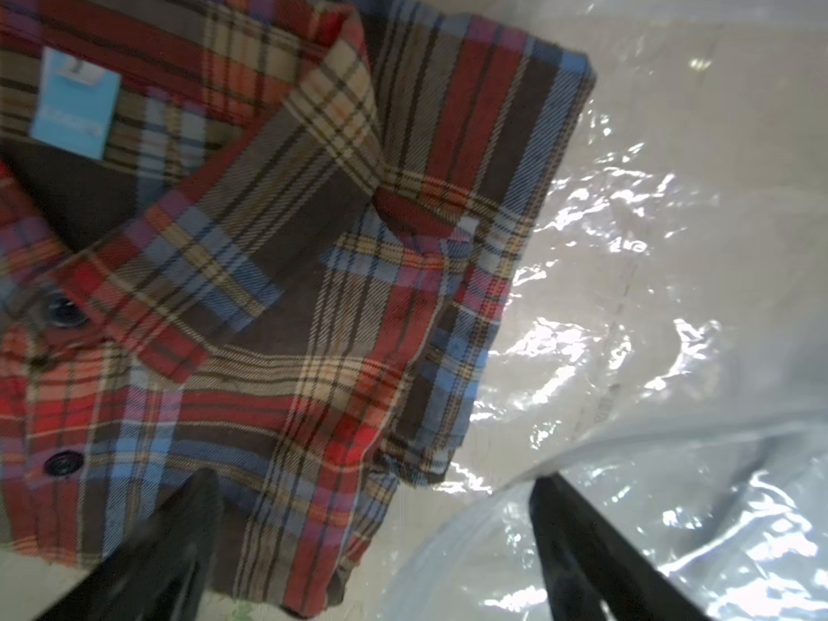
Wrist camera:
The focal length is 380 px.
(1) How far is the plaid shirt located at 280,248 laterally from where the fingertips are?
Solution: Left by 3.5 cm.
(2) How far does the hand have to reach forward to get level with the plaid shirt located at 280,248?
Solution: 5.1 cm.
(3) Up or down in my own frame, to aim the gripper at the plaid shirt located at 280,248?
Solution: Up.
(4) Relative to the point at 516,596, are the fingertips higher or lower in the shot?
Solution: Higher.
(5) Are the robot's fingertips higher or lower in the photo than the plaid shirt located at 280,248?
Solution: Lower.
